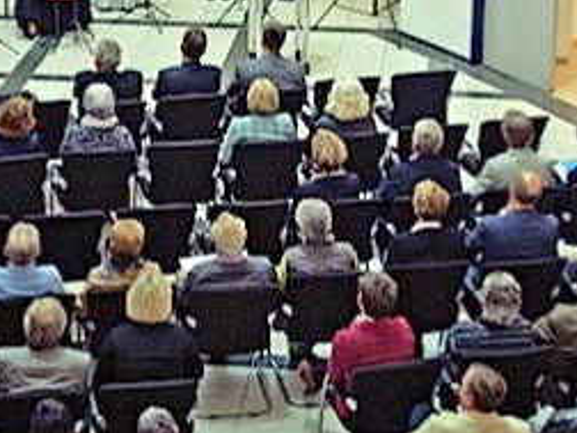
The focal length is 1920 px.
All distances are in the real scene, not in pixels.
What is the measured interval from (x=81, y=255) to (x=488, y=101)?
6.34 m

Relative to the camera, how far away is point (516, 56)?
57.5 ft

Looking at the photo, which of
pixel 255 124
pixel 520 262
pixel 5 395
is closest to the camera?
pixel 5 395

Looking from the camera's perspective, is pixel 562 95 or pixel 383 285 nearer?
pixel 383 285

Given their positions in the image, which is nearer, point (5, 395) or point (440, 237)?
point (5, 395)

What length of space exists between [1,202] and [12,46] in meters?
6.07

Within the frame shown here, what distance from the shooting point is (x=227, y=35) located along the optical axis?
18618 millimetres

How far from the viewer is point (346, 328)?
397 inches

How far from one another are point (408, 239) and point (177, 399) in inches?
82.9

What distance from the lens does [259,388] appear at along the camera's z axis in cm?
1108

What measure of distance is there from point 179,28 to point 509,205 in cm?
823

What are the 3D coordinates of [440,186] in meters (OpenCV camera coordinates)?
(0.92, -0.18, 11.60)

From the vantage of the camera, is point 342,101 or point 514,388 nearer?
point 514,388

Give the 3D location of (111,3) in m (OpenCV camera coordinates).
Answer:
(-1.79, -2.14, 19.46)

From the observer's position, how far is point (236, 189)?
12.5m

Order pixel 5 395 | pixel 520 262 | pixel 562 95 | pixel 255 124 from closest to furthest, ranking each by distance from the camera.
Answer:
pixel 5 395 < pixel 520 262 < pixel 255 124 < pixel 562 95

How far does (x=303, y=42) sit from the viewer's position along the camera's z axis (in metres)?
17.8

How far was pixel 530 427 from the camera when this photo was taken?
29.1ft

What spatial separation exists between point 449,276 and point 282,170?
88.3 inches

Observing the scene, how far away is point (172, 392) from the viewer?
907 cm

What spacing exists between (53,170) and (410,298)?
305 cm

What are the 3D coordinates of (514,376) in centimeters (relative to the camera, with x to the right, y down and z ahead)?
(109, 78, 933)

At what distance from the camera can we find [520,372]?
9.32 m
